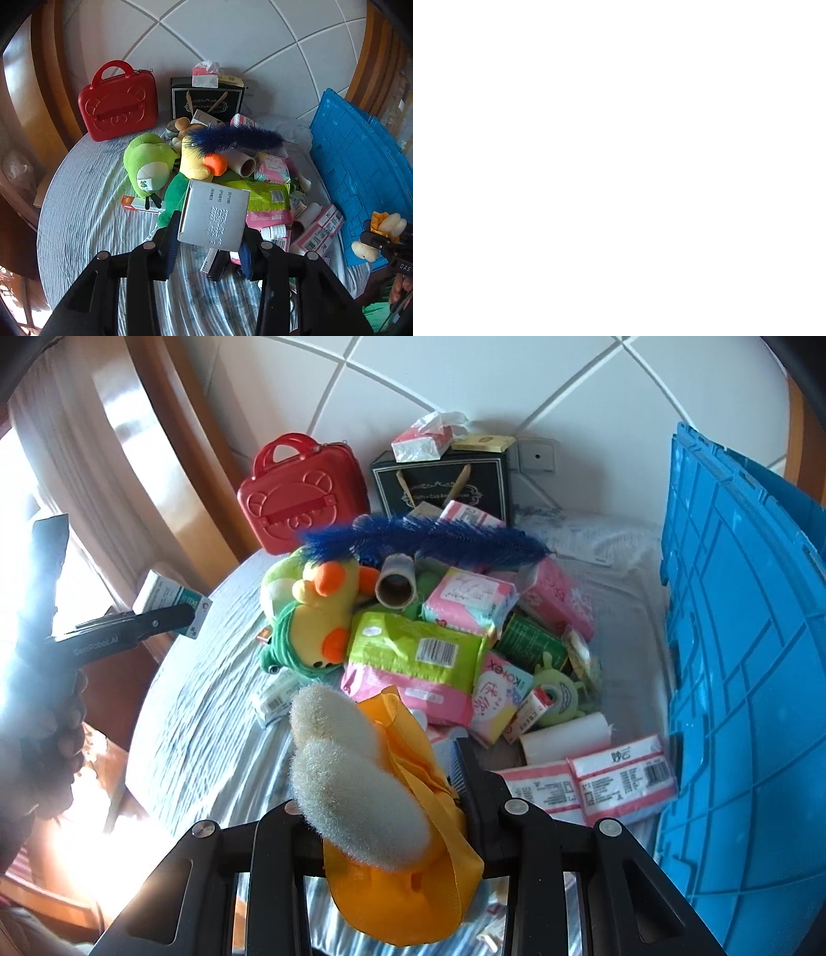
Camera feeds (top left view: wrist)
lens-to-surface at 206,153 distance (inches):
11.2
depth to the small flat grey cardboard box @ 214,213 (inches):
3.3
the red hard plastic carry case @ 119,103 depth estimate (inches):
17.7
